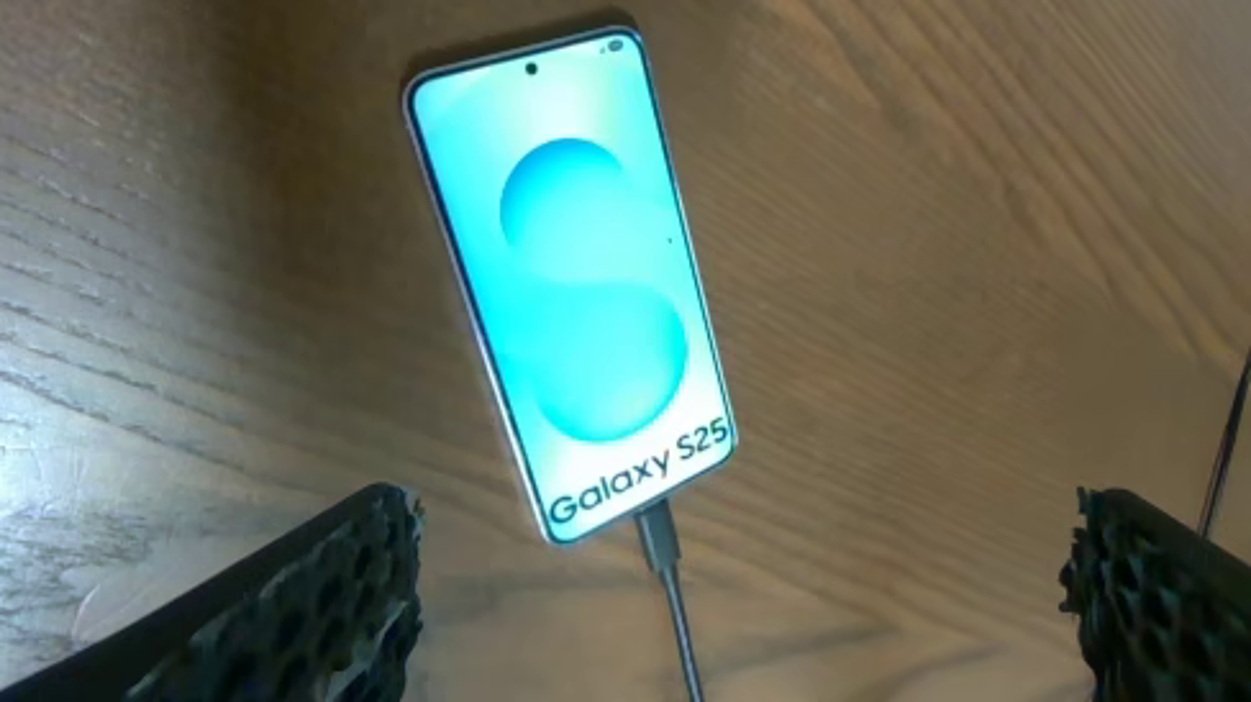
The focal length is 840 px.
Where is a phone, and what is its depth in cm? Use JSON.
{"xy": [534, 121], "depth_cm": 22.7}
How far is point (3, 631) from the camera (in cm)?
18.4
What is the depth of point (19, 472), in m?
0.181
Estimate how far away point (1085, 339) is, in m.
0.402
